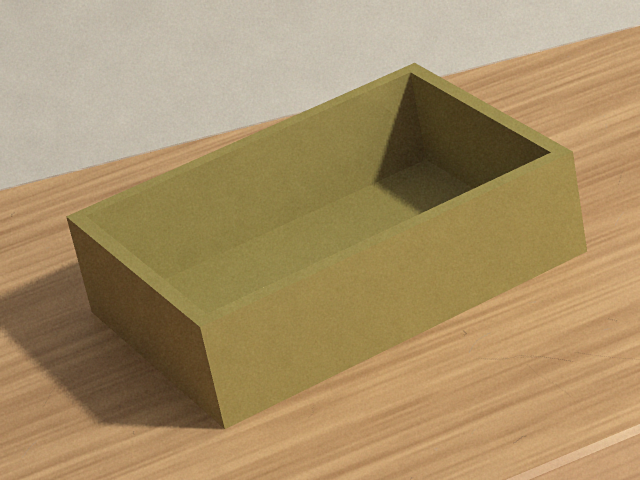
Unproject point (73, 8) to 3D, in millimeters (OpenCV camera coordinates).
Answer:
(-116, -109, 1149)

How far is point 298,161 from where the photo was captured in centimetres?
92.8

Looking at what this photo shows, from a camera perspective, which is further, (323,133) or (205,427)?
(323,133)

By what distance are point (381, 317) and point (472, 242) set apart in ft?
0.14

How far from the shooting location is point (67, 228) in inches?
38.18

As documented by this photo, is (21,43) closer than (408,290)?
No

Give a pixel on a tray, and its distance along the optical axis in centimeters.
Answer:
[314, 214], 93.8 centimeters

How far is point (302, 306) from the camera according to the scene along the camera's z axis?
32.59 inches

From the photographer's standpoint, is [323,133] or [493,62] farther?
[493,62]

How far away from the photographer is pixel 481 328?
33.67 inches

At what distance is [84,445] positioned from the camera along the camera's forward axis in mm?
837

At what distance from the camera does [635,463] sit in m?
0.79

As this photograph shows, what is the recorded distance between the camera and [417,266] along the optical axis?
2.780 ft

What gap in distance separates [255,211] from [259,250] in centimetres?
1.5

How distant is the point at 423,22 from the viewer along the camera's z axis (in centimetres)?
107.0

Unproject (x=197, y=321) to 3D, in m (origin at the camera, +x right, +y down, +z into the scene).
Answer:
(-0.041, 0.027, 0.812)

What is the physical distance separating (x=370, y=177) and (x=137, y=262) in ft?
0.43

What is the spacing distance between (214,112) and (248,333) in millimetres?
229
